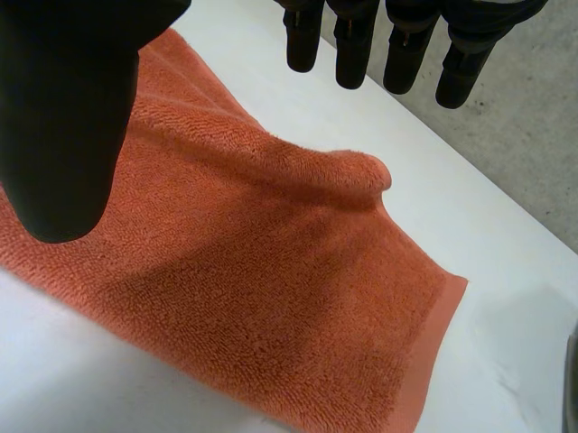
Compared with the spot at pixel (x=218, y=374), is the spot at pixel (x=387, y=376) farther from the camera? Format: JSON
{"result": true}
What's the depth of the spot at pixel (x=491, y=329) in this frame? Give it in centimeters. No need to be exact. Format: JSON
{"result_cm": 30}
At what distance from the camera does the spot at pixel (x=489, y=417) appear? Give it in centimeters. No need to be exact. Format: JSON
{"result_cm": 24}
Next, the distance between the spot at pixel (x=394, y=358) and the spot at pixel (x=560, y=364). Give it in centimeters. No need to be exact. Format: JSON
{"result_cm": 19}
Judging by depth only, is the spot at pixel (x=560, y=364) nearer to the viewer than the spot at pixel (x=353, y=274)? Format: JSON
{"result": false}
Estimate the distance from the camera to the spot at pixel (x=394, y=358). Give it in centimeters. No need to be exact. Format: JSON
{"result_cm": 23}
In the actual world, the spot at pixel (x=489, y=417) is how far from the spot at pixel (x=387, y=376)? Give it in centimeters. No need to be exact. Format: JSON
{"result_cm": 9}
